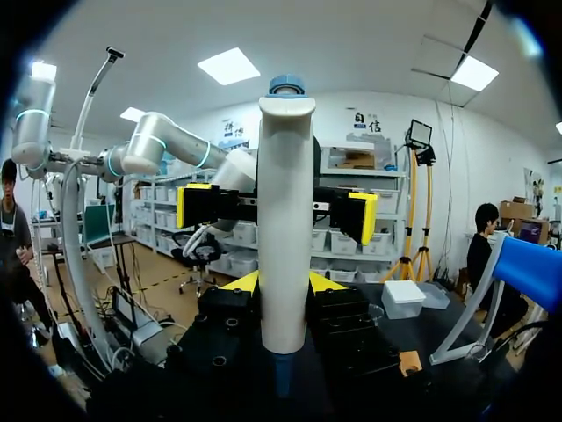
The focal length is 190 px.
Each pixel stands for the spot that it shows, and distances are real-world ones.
- Let me check the distance from the spot at pixel (162, 267) to the spot at pixel (355, 78). Round it.
- 369 centimetres
- i need the depth for the spot at pixel (355, 78)
Round it.
- 184 centimetres
- quick q: the spot at pixel (388, 337) farther from cam than the spot at pixel (398, 272)? Answer yes or no.
- no
- Where along the depth axis is the spot at pixel (162, 267), counting from the camera? Round it.
- 217 centimetres
- Farther one, the spot at pixel (247, 250) or the spot at pixel (411, 323)?
- the spot at pixel (247, 250)
- Is the spot at pixel (140, 262) less than 100 centimetres out from the lens? Answer yes or no.
- no
- Please estimate how far the spot at pixel (140, 262) lies from the spot at pixel (247, 250). Round it.
- 181 centimetres
- how far is the spot at pixel (411, 323) from the spot at pixel (398, 272) in real life
Round it.
- 161 centimetres
